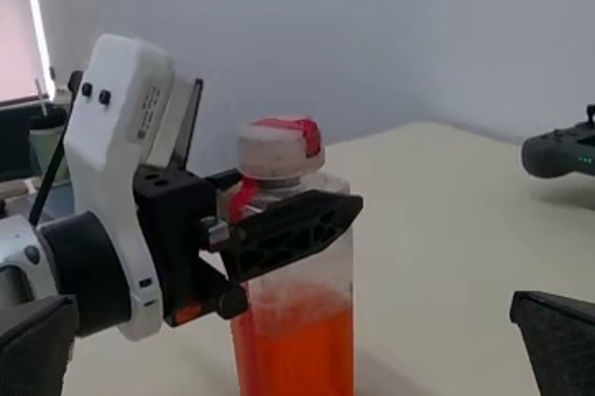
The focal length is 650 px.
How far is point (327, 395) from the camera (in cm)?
33.1
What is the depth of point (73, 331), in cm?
10.2
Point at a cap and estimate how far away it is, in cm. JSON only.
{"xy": [278, 147], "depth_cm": 26.4}
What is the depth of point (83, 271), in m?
0.242
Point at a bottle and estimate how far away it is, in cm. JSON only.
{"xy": [293, 340], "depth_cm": 30.4}
